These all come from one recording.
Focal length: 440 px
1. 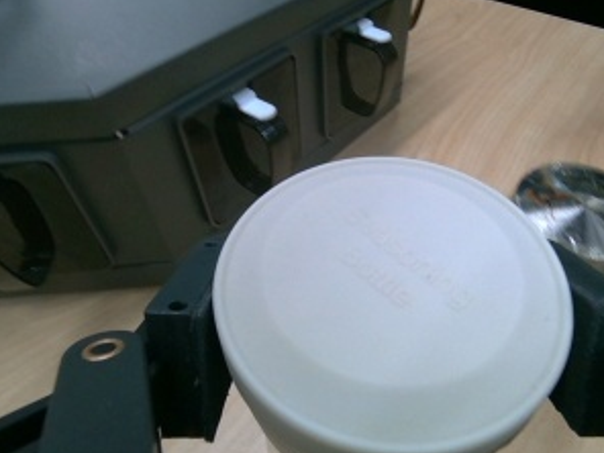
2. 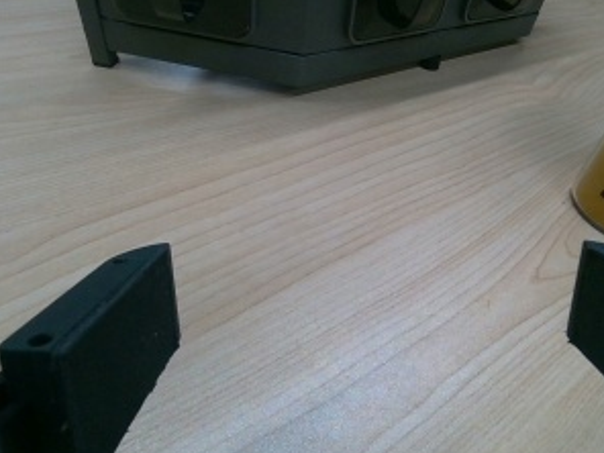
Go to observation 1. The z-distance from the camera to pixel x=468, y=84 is 0.522 m.
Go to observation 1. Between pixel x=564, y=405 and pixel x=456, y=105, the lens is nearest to pixel x=564, y=405.
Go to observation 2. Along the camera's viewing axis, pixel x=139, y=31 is 0.266 m out.
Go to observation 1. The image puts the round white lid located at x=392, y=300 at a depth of 0.075 m.
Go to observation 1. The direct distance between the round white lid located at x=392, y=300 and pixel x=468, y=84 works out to 0.517 m.
